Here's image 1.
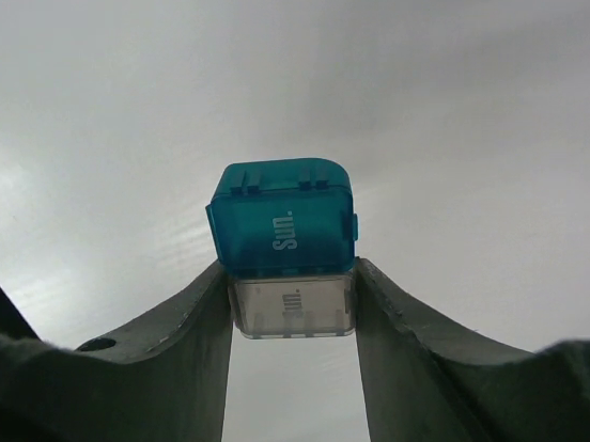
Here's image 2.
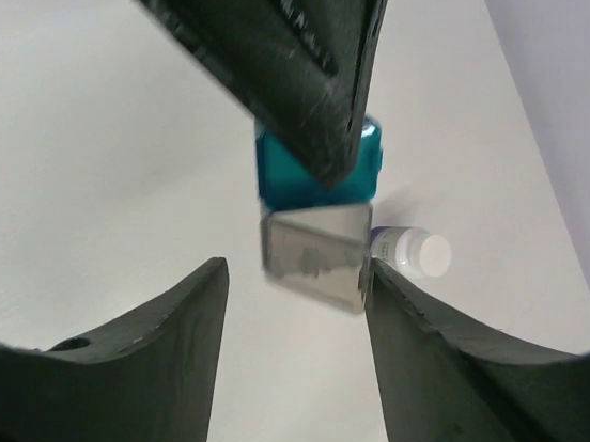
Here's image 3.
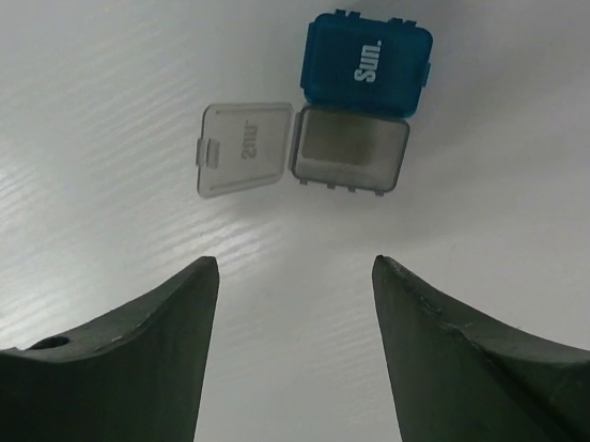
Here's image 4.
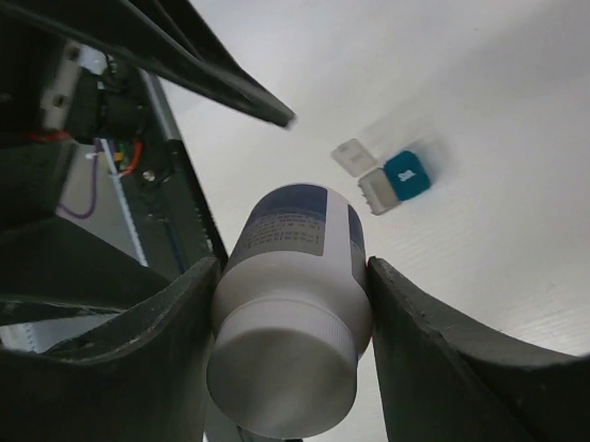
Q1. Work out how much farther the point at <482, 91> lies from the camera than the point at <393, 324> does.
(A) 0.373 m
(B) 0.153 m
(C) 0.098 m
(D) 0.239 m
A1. (D) 0.239 m

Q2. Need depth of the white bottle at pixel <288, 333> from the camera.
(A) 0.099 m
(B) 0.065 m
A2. (A) 0.099 m

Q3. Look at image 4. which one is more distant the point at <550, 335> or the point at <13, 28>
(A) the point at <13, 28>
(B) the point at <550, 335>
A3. (B) the point at <550, 335>

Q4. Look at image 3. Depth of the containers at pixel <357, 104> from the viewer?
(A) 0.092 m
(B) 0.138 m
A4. (B) 0.138 m

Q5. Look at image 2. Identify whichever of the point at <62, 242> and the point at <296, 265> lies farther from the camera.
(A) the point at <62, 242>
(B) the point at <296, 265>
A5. (A) the point at <62, 242>

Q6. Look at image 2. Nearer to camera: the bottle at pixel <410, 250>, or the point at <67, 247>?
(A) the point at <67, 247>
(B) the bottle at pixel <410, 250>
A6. (A) the point at <67, 247>

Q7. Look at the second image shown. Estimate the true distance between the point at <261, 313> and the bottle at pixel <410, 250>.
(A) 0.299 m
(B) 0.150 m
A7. (B) 0.150 m

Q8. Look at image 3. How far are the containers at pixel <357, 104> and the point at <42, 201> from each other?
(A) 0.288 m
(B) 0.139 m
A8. (B) 0.139 m

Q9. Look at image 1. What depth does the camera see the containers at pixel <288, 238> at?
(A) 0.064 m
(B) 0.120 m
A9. (B) 0.120 m

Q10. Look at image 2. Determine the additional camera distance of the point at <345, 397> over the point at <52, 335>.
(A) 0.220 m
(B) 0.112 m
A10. (B) 0.112 m

